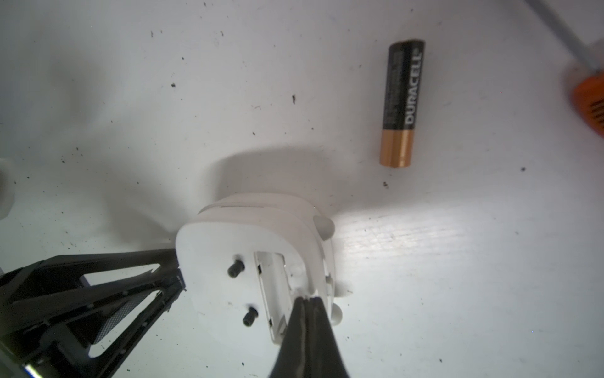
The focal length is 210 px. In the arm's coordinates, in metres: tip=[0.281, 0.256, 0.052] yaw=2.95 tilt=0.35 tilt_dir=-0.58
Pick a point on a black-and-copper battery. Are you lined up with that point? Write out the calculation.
Black-and-copper battery: pixel (405, 53)
Going straight down, the gripper lands at: (315, 282)
Error right in the picture ≈ 0.030 m
Error up in the picture ≈ 0.098 m
Picture right, in the arm's axes = (cos(yaw), sin(yaw)) = (cos(2.95), sin(2.95)) = (-0.982, 0.190)
Picture up, in the arm's axes = (-sin(yaw), cos(yaw)) = (-0.190, -0.982)
Move = error right * picture right + error up * picture up = 0.030 * (-0.982, 0.190) + 0.098 * (-0.190, -0.982) = (-0.048, -0.091) m
Target = tip + move = (0.281, 0.256) + (-0.048, -0.091) = (0.233, 0.165) m
Distance to move = sqrt((-0.048)^2 + (-0.091)^2) = 0.103 m
Lined up (within 0.02 m)? 0.103 >= 0.02, so no
